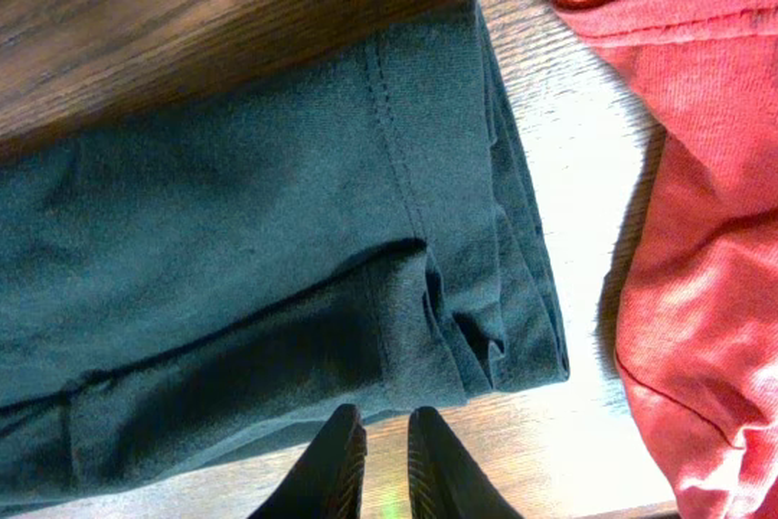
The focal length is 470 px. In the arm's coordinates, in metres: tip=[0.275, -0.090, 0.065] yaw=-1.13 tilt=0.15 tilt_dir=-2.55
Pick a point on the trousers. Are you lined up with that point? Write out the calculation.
Trousers: at (216, 261)
Where the gripper would land: (381, 264)
Gap right in the picture ~ -0.051 m
Gap up in the picture ~ 0.000 m
Picture right, in the arm's axes = (cos(yaw), sin(yaw)) = (cos(-1.13), sin(-1.13)) = (0.427, -0.904)
Picture up, in the arm's axes = (-sin(yaw), cos(yaw)) = (0.904, 0.427)
Move = gap right * picture right + gap up * picture up = -0.051 * (0.427, -0.904) + 0.000 * (0.904, 0.427) = (-0.022, 0.046) m
Target = tip + move = (0.275, -0.090) + (-0.022, 0.046) = (0.253, -0.044) m
Distance to move = sqrt((-0.022)**2 + 0.046**2) = 0.051 m
Lined up (within 0.02 m)? 0.051 >= 0.02, so no
